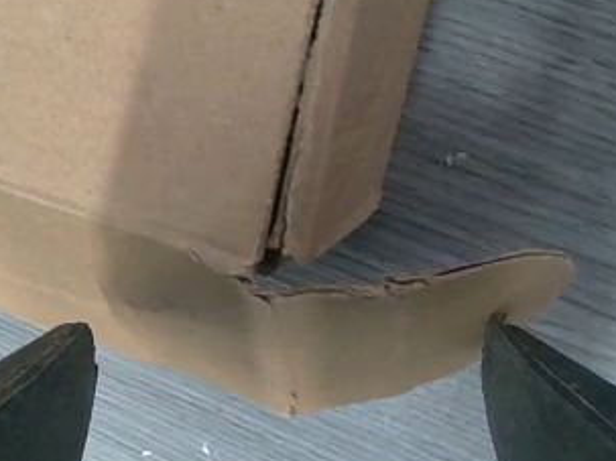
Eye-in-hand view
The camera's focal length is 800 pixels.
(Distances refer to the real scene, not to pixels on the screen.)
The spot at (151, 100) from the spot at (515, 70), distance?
about 8.3 cm
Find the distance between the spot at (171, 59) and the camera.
about 12.0 cm
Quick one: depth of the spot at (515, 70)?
about 16.9 cm
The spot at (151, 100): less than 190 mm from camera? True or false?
true
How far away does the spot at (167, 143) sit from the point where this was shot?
about 12.3 cm
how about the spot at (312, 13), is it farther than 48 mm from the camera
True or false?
true
